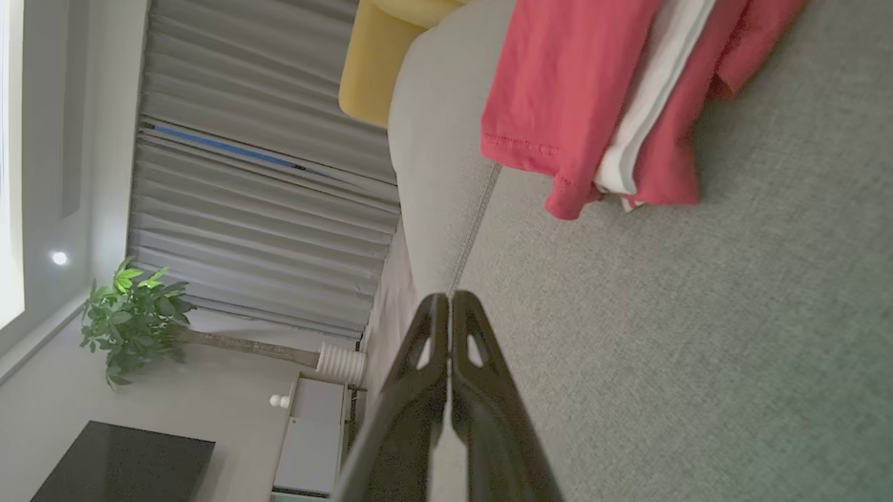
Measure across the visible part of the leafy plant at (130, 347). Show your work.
Real size ≈ 72.1 cm
Endpoints: (123, 384), (145, 279)
Apparent size = √((145 - 123)² + (384 - 279)²) = 107 px
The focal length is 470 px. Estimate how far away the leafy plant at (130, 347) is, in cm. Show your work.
Distance = focal length · real size / apparent size = 470 · 72.1 / 107 = 316.7 cm
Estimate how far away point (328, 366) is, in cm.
345.1
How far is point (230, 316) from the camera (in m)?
4.06
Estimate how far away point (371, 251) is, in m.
4.00
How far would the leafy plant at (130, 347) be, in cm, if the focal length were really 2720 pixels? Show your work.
Distance = focal length · real size / apparent size = 2720 · 72.1 / 107 = 1832.8 cm
